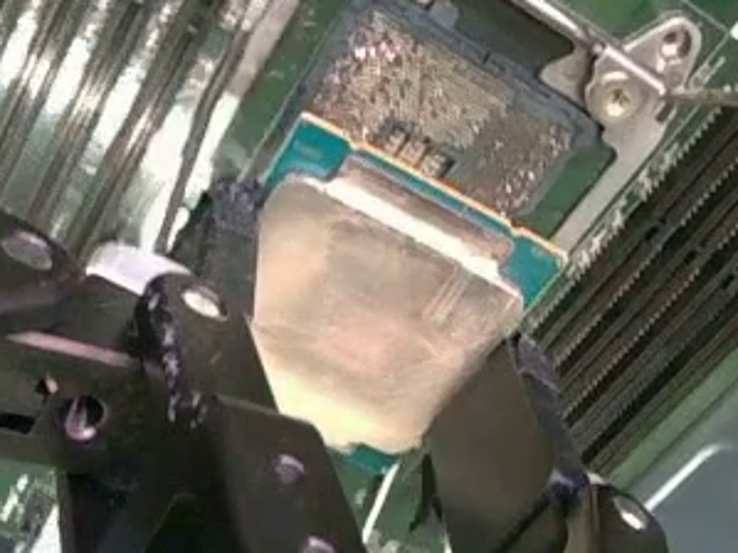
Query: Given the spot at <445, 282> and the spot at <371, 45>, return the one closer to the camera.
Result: spot at <445, 282>
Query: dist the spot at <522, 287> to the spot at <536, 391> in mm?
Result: 16
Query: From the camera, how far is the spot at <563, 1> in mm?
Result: 176
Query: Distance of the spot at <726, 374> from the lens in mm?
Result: 216
